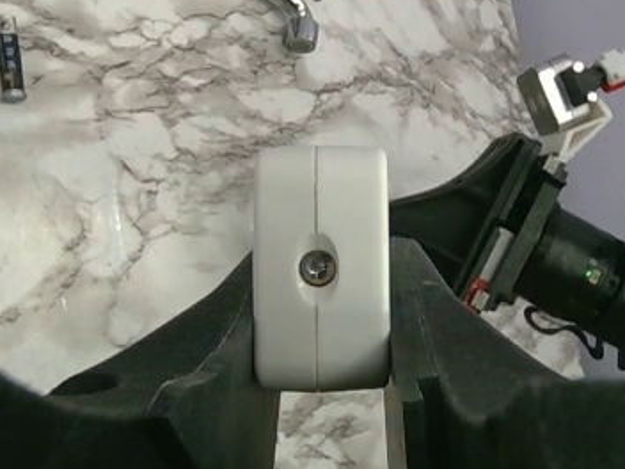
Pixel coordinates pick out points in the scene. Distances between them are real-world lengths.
distance between pixel column 565, row 13 and pixel column 503, row 324 - 408mm
pixel column 531, row 404 distance from lens - 38mm
pixel column 503, row 324 camera depth - 682mm
pixel column 602, row 38 depth value - 793mm
pixel column 112, row 121 depth - 387mm
camera depth of pixel column 300, row 130 - 501mm
depth of pixel column 565, row 13 - 820mm
